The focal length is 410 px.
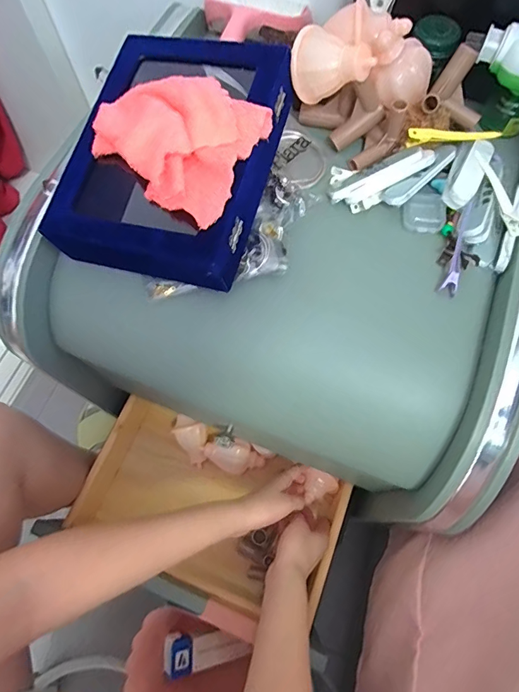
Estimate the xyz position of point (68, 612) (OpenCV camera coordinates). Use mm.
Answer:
(-143, 199, 306)

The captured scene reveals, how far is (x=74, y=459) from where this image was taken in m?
0.522

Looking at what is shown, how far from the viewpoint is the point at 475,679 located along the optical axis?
0.307m

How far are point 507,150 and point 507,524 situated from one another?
346 mm

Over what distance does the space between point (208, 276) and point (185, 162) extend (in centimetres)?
9.0

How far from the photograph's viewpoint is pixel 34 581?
28.9 cm

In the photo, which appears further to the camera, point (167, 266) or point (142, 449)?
point (142, 449)

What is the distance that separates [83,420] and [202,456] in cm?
28.6

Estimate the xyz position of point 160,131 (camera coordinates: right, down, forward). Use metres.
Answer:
(-0.071, -0.154, 0.293)

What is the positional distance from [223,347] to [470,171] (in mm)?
282

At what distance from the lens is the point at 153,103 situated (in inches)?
12.22

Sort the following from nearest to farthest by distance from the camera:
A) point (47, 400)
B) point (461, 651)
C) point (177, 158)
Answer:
point (177, 158) < point (461, 651) < point (47, 400)

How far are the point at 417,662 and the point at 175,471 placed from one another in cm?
37.0

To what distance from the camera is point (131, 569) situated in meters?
0.340

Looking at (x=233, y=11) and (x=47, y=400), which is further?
(x=47, y=400)

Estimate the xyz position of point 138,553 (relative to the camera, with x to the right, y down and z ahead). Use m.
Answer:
(-0.101, 0.173, 0.343)

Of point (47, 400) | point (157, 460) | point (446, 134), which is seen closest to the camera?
point (446, 134)

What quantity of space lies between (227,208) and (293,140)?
0.487 feet

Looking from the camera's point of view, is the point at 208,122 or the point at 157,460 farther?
the point at 157,460

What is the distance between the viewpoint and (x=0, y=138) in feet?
2.451

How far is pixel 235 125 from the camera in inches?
12.03

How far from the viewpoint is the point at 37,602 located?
286 mm

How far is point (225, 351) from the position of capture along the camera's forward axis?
1.449 feet
